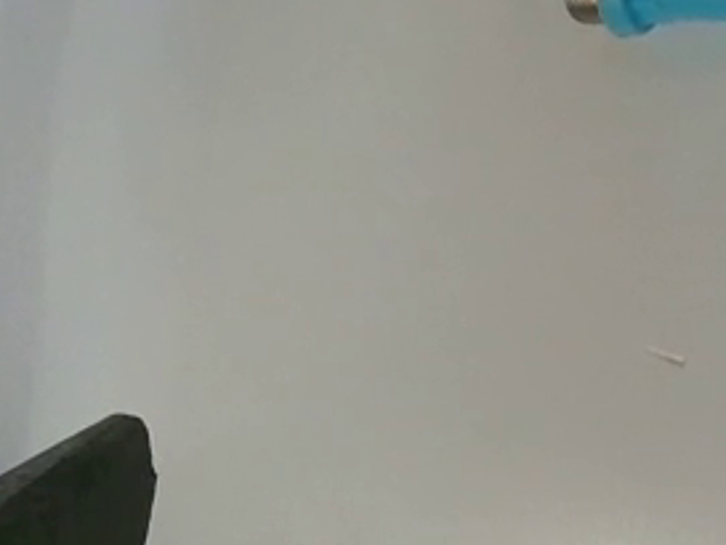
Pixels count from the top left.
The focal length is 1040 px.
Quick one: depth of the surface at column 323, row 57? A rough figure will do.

Depth: 0.42 meters.

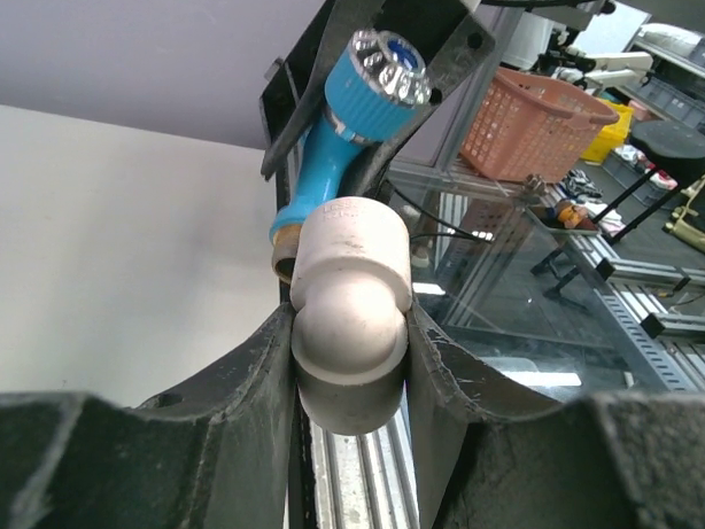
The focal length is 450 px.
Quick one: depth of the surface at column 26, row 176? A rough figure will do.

Depth: 0.52 meters.

